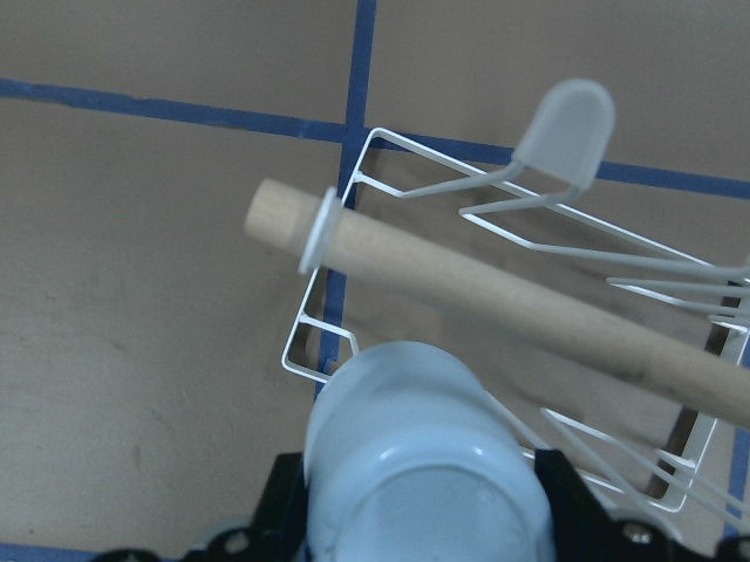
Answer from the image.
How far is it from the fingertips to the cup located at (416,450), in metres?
0.033

